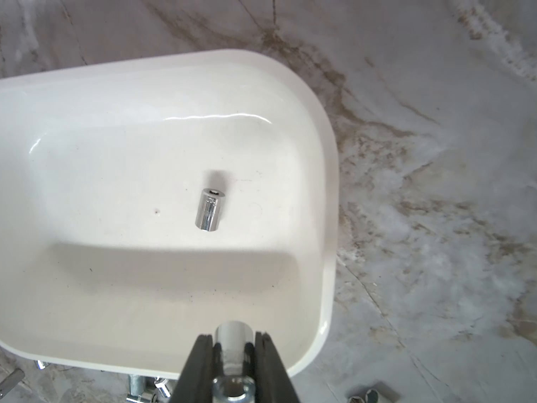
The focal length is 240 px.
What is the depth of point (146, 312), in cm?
19.5
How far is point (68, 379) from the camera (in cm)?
27.3
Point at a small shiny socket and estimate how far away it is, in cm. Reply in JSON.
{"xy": [212, 198], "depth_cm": 17.9}
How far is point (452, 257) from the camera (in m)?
0.166
